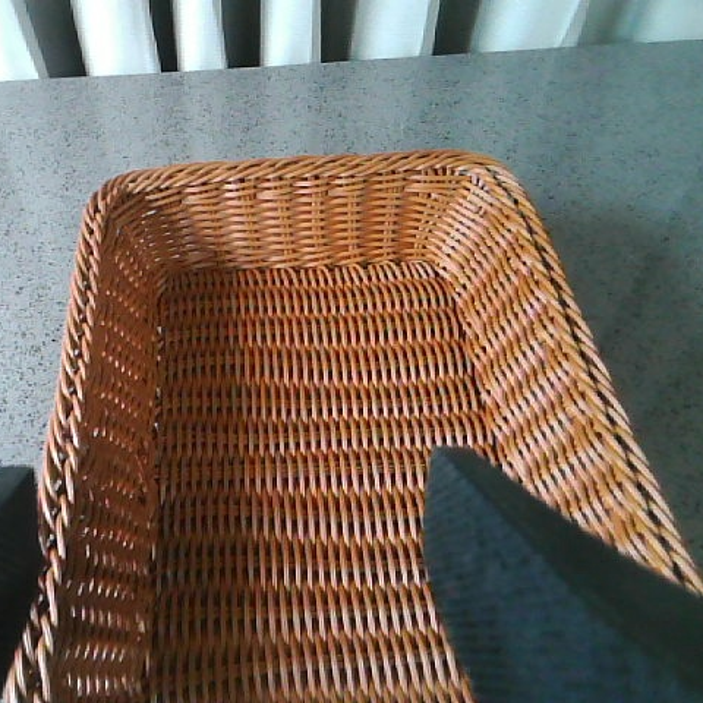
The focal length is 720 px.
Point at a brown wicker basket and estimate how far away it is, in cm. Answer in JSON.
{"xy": [110, 295], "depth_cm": 38.0}
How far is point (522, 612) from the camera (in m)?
0.08
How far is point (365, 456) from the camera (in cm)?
35.8
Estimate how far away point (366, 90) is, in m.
0.59
